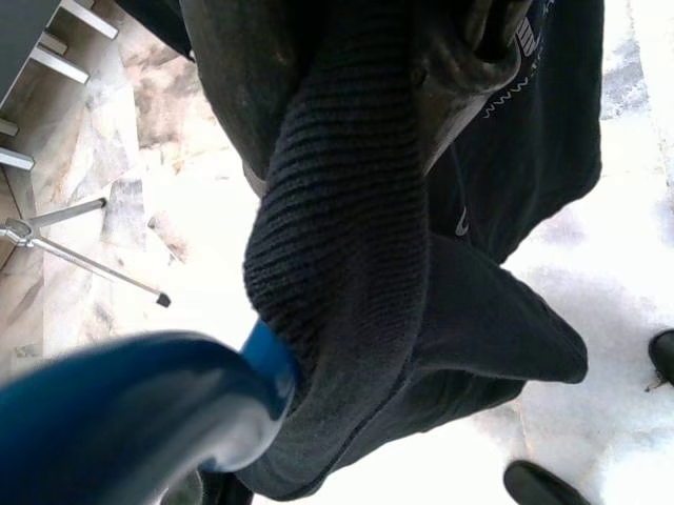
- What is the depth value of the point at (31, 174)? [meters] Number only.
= 1.495
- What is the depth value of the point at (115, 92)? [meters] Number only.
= 1.317
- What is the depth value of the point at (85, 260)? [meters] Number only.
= 0.986
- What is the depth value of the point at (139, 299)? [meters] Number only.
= 1.115
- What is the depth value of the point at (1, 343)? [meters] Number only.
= 1.417
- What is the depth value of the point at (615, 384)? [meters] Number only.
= 0.601
